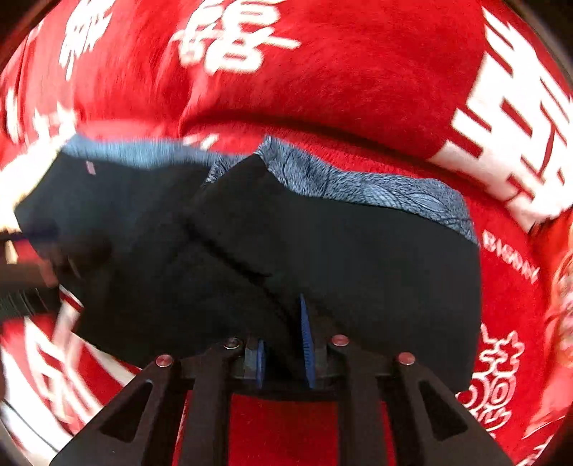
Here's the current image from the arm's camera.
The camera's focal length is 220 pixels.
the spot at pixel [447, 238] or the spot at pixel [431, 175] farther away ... the spot at pixel [431, 175]
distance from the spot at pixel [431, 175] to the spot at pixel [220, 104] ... 0.29m
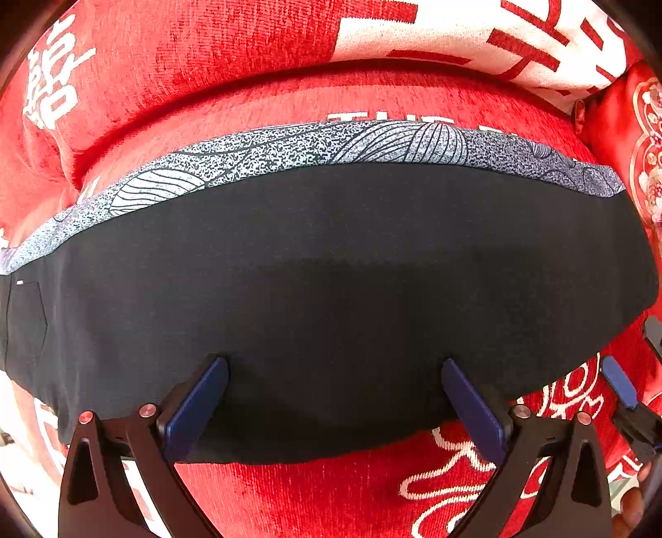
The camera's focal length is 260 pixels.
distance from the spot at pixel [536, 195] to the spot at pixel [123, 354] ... 0.29m
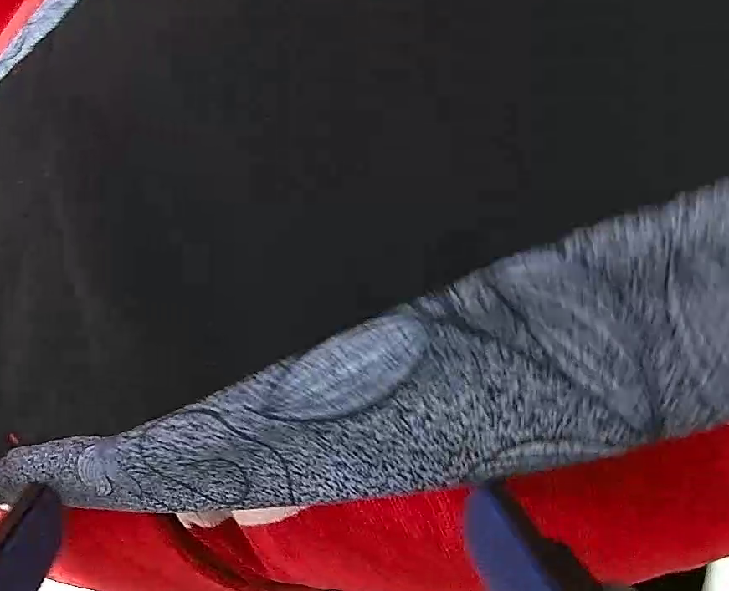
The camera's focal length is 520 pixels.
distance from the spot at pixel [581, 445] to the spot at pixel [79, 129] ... 0.20m
